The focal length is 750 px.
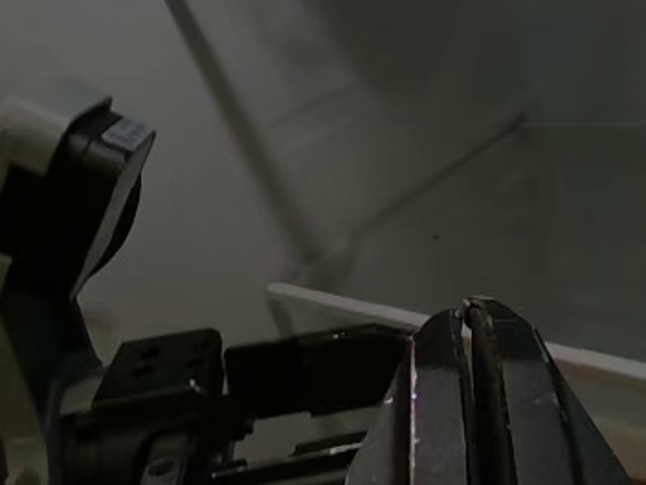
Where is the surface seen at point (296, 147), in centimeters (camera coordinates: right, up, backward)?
(-1.5, 5.4, -42.9)

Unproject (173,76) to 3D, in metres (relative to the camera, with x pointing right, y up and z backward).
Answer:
(-0.074, 0.083, -0.377)

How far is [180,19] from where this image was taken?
1.230ft

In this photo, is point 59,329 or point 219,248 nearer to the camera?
point 59,329

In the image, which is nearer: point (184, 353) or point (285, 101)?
point (184, 353)

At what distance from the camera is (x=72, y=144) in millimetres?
166

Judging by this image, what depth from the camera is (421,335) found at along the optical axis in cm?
9.4

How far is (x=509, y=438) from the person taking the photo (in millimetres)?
76

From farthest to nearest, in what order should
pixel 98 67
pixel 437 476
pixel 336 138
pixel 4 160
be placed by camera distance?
pixel 336 138 → pixel 98 67 → pixel 4 160 → pixel 437 476

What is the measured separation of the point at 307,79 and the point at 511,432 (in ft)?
1.215

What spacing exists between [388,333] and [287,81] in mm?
238

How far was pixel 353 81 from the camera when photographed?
44.9 cm

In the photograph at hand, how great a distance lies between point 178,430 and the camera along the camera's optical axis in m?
0.187

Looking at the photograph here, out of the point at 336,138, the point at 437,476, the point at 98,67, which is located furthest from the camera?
the point at 336,138

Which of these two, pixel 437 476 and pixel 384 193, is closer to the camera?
pixel 437 476

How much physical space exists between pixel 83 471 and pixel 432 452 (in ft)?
0.429

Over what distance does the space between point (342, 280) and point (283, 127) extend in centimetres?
10.1

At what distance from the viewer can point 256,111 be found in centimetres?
40.9

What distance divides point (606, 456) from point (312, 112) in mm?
372

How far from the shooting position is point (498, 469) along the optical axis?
7.5 centimetres

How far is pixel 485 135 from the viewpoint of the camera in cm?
53.1

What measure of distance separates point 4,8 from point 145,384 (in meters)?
0.214

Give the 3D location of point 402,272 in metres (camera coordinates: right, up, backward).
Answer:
(0.053, -0.020, -0.491)
